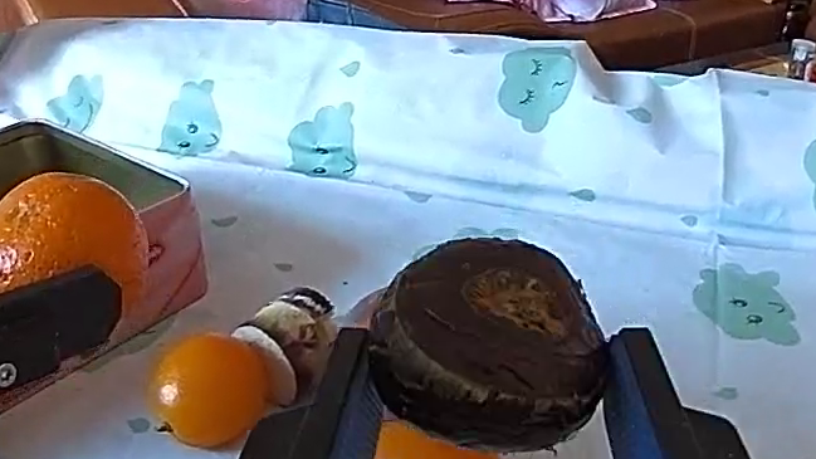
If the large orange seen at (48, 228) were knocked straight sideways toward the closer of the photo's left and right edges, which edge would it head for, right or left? left
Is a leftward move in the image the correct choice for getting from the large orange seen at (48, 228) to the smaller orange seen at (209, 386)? no
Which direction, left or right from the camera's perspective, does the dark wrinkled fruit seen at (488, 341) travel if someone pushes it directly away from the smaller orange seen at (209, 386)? right
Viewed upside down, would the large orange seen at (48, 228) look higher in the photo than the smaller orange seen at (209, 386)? no
